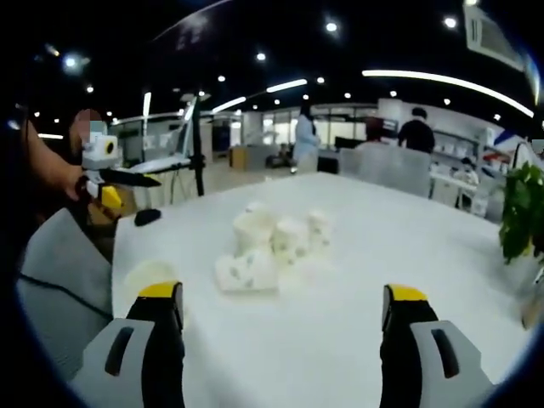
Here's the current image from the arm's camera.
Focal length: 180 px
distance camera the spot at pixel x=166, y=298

Approximately 75mm.

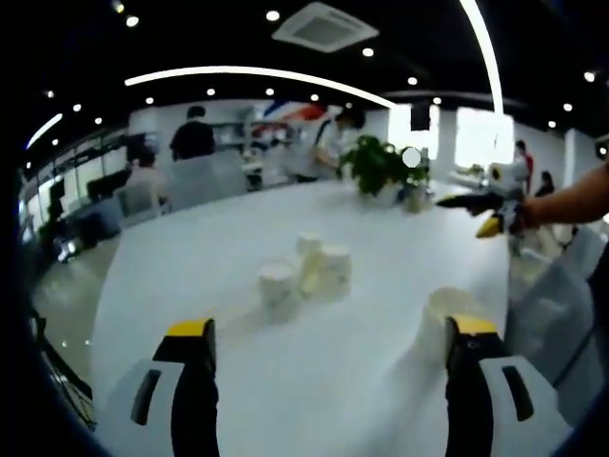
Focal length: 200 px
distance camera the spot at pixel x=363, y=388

Approximately 187mm.

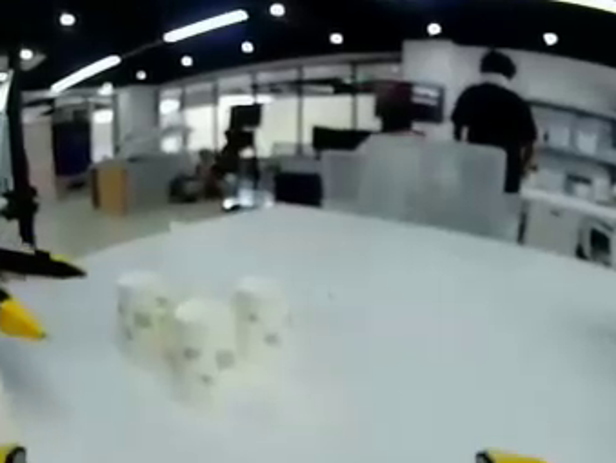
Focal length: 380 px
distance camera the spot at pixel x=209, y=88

Approximately 5656mm.

